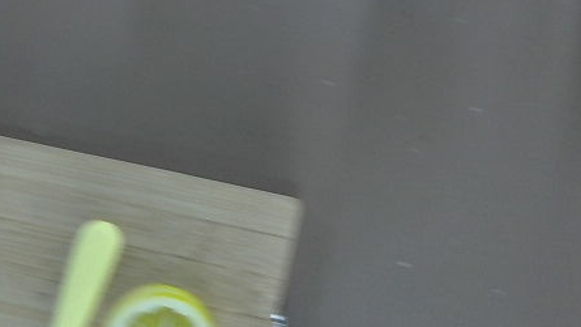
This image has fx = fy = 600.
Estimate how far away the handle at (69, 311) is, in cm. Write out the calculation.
True size ≈ 2.1 cm
Endpoints: (55, 306), (90, 320)
Size in the image = sqrt((90 - 55)^2 + (320 - 306)^2) = 38 px
Depth = focal length * true size / size in the image = 600 * 2.1 / 38 = 33.2 cm
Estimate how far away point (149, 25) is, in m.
0.352
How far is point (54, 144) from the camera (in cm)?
35.2
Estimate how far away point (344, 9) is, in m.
0.349
